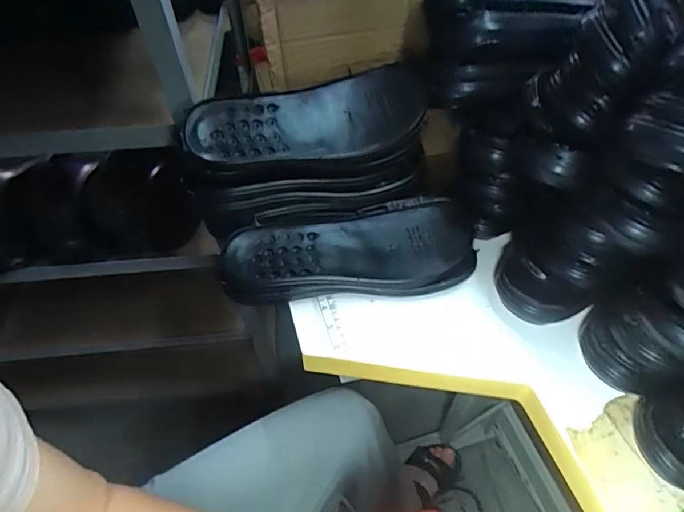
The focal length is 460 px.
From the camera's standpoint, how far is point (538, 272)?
0.48m

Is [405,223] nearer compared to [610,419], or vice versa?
[610,419]

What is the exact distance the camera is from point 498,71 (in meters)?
0.51

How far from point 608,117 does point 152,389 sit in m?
1.14

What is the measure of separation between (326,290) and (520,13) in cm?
36.5

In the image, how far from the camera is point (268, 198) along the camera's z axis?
0.54 metres

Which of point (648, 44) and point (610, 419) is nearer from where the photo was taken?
point (648, 44)

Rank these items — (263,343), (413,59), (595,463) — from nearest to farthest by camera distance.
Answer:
(595,463)
(413,59)
(263,343)

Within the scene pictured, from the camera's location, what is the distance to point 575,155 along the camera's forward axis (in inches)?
15.66

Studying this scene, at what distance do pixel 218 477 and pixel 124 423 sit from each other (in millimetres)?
726

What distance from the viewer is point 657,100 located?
12.86 inches

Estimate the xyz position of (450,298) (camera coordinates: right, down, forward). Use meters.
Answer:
(0.121, 0.048, 0.509)

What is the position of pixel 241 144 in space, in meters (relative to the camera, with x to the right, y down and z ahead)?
(-0.116, -0.129, 0.525)

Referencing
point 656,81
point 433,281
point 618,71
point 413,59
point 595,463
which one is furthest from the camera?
point 413,59

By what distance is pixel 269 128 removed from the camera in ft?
1.74

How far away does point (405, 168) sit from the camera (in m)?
0.56

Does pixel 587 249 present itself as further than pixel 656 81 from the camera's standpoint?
Yes

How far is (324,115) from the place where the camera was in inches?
21.52

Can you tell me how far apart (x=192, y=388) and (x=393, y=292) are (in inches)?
33.04

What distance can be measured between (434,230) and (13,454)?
0.43 meters

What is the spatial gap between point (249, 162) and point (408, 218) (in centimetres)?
19.6

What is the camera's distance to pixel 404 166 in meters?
0.55

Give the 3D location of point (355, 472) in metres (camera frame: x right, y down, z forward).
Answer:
(0.019, 0.288, 0.604)
